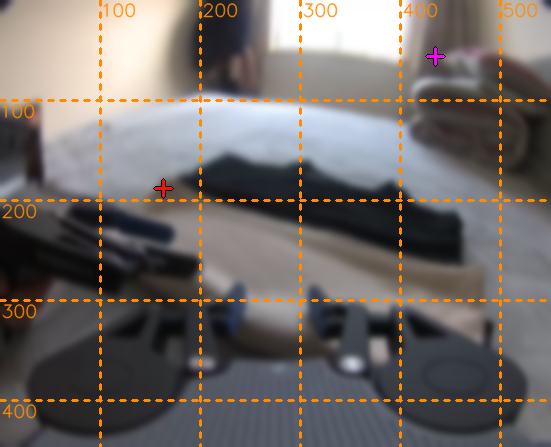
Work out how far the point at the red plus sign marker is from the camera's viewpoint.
It's roughly 12.0 inches from the lens.
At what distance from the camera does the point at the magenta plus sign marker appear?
Roughly 57.5 inches.
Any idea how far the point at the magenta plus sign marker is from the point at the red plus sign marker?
Approximately 91.6 inches.
